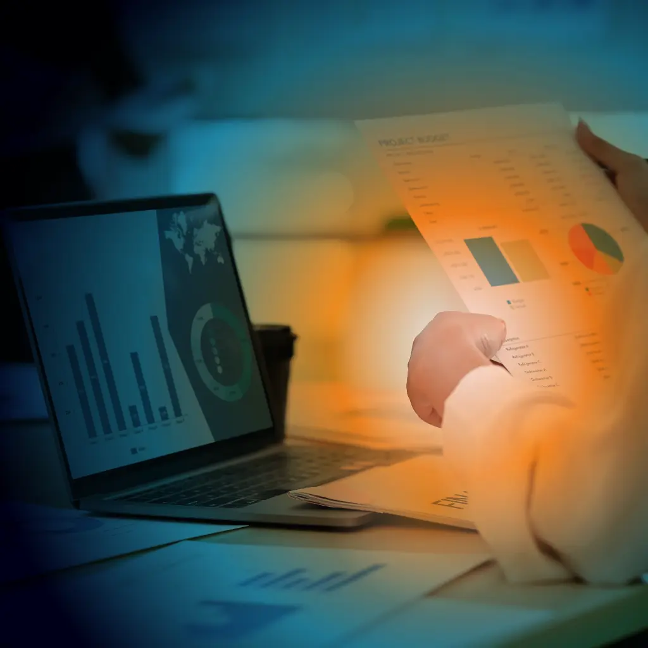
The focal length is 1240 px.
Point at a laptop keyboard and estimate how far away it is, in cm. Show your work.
Position in the image: (265, 477)
Endpoints: (119, 500), (410, 454)
Size in the image = √((410 - 119)² + (500 - 454)²) = 295 px
Real size ≈ 24.0 cm
Distance from the camera = focal length · real size / size in the image = 1240 · 24.0 / 295 = 100.9 cm
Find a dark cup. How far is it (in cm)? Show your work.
Position in the image: (277, 364)
Endpoints: (273, 324), (282, 433)
Size in the image = √((282 - 273)² + (433 - 324)²) = 109 px
Real size ≈ 10.3 cm
Distance from the camera = focal length · real size / size in the image = 1240 · 10.3 / 109 = 117.2 cm
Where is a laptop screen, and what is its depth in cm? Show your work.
Position in the image: (139, 333)
Endpoints: (87, 215), (190, 448)
Size in the image = √((190 - 87)² + (448 - 215)²) = 255 px
Real size ≈ 21.3 cm
Distance from the camera = focal length · real size / size in the image = 1240 · 21.3 / 255 = 103.6 cm
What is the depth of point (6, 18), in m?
1.027
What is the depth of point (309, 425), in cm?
117.3
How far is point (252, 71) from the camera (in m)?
1.261
